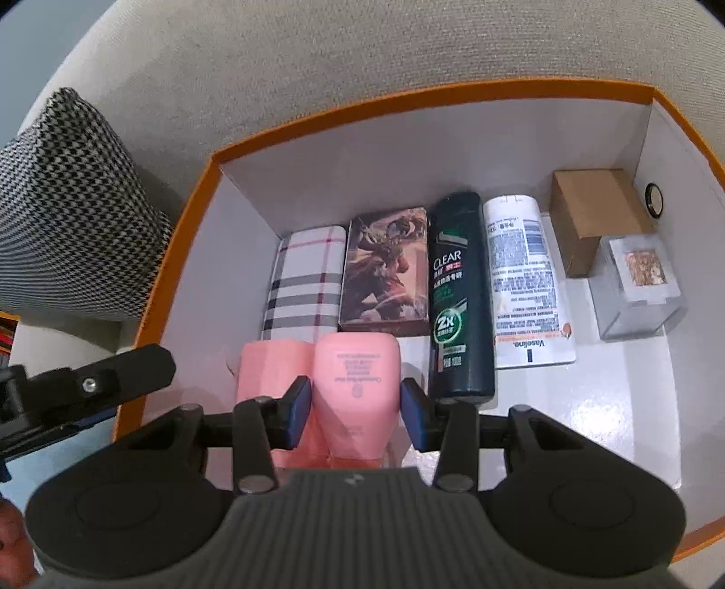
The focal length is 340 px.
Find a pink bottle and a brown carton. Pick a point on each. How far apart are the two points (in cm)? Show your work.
Pink bottle: pixel (357, 376), depth ≈ 12.1 cm
Brown carton: pixel (594, 217), depth ≈ 16.4 cm
Offset across the image ≈ 16.0 cm
Depth offset = 16.4 - 12.1 = 4.3 cm
Total distance = √(offset across the image² + depth offset²) = √(16.0² + 4.3²) = 16.6 cm
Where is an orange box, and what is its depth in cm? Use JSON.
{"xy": [199, 190], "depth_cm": 18.7}
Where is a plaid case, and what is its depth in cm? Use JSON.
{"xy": [306, 281], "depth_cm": 22.7}
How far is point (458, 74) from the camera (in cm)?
15.9
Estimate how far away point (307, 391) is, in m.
0.119
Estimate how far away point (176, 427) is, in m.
0.070
